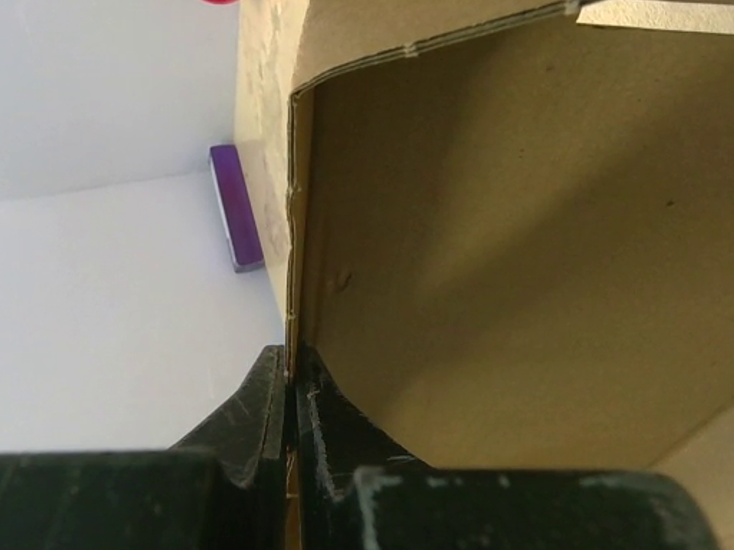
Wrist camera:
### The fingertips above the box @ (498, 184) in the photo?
no

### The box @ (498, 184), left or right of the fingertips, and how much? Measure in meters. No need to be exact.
0.05 m to the right

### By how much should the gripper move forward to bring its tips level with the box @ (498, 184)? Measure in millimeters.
33 mm

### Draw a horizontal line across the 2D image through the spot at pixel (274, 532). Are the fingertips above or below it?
above

